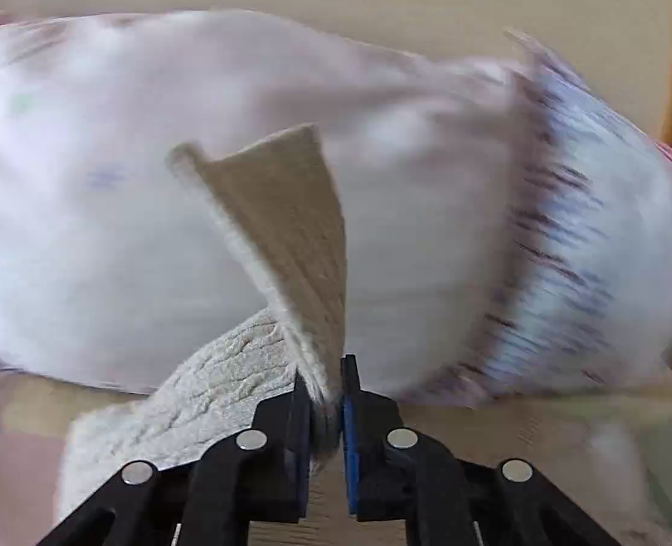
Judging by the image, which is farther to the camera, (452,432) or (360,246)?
(452,432)

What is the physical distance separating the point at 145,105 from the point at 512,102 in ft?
0.907

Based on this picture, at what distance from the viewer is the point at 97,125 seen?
18.1cm

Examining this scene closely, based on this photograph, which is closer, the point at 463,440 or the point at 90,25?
the point at 90,25

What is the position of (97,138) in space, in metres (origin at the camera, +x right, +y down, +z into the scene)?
(-0.144, -0.083, 0.182)

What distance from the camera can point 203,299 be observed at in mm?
232

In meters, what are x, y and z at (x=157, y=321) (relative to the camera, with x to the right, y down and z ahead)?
(-0.121, 0.033, 0.232)

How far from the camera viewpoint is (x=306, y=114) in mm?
207

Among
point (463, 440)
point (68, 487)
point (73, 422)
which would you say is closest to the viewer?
point (68, 487)

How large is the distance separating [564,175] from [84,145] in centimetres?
41.8

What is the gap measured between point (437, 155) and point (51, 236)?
267 millimetres

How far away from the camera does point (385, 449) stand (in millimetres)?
75

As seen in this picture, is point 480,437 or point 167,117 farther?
point 480,437

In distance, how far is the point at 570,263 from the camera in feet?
1.100

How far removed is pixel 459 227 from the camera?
26.8cm

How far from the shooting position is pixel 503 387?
1.266 feet

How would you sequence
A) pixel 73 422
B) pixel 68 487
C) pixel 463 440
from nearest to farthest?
pixel 68 487 → pixel 73 422 → pixel 463 440

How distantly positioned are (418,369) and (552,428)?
185mm

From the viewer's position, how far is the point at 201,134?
19.4 cm

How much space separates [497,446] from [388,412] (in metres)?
0.291

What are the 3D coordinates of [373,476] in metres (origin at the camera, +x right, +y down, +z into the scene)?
(0.008, 0.043, 0.071)

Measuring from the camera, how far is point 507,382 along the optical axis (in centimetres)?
38.6

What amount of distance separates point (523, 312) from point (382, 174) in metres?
0.239
